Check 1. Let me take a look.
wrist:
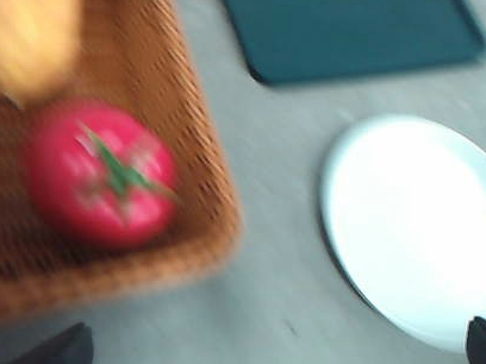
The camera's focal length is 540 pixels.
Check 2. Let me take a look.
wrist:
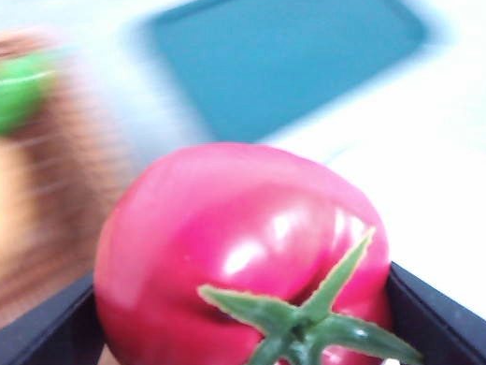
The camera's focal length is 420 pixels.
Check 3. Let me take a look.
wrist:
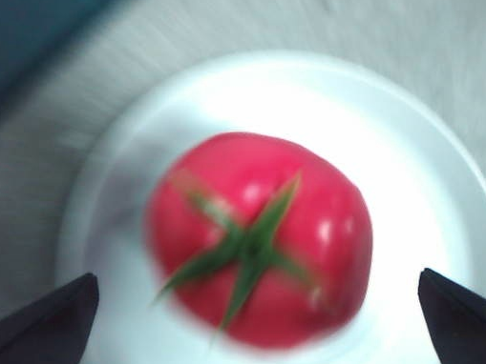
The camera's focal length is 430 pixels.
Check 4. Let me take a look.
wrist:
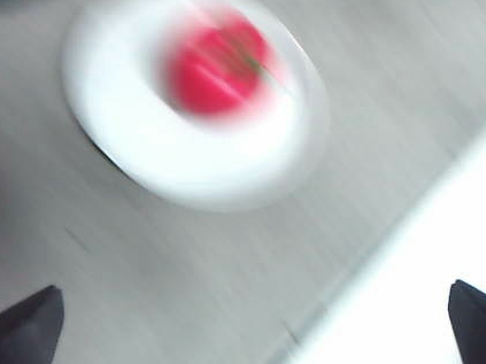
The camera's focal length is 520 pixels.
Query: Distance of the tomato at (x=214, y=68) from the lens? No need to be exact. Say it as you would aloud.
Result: Three hundred sixty-six millimetres.
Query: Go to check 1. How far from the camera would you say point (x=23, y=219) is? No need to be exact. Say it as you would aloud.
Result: Three hundred forty-six millimetres.
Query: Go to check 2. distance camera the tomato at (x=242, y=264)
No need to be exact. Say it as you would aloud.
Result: Ninety-three millimetres.
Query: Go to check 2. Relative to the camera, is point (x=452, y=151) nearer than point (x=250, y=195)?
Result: No.
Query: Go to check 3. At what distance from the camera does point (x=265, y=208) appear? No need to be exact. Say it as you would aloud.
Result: One hundred forty-six millimetres.
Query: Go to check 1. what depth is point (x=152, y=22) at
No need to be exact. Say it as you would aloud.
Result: Three hundred eighty-six millimetres.
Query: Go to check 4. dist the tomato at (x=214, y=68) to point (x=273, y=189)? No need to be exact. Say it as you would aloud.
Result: One hundred two millimetres.
